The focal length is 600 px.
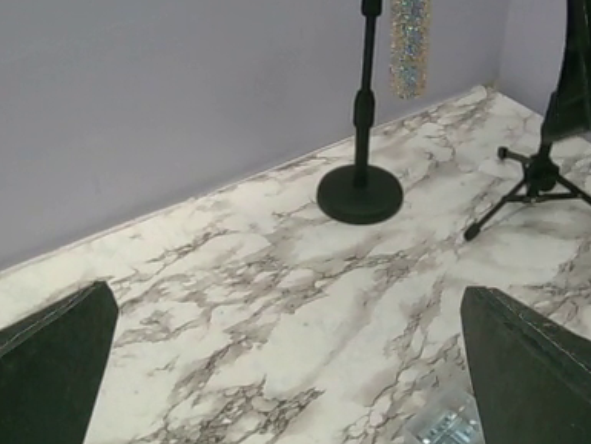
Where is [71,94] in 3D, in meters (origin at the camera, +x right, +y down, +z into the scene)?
(-0.234, -0.133, 0.635)

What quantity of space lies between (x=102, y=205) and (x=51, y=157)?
8.9cm

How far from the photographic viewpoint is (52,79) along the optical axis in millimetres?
617

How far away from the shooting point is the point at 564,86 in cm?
44.0

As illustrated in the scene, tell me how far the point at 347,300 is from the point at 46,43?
39.8cm

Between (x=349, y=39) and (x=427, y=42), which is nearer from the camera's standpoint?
(x=427, y=42)

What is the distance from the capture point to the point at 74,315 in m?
0.13

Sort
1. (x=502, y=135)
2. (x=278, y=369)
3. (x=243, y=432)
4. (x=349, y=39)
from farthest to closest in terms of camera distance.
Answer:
(x=502, y=135)
(x=349, y=39)
(x=278, y=369)
(x=243, y=432)

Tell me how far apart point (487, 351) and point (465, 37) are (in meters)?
0.88

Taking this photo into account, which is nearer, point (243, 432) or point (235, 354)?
point (243, 432)

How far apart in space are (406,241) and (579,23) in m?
0.35

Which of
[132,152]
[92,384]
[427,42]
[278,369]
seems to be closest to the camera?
[92,384]

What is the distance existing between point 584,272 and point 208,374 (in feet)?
1.40

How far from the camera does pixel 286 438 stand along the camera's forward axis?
0.52 m

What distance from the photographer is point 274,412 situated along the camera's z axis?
544 mm

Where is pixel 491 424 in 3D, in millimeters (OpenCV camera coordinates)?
(41, 43, 124)

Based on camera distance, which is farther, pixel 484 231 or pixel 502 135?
pixel 502 135

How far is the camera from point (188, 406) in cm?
55.2

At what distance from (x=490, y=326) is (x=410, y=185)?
2.228ft

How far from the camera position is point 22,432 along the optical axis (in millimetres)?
105

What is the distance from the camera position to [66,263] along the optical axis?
0.70m

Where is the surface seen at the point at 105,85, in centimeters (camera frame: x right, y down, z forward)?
(-20.3, -14.6, 65.0)

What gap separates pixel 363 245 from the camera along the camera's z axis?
706 mm
